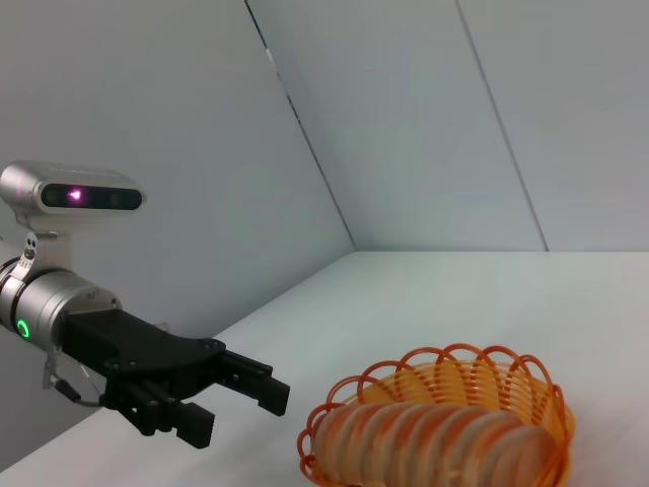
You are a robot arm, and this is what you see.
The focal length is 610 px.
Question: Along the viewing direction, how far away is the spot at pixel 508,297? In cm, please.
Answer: 56.9

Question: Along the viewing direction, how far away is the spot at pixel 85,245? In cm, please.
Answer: 79.1

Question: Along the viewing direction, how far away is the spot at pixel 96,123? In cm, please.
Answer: 80.1

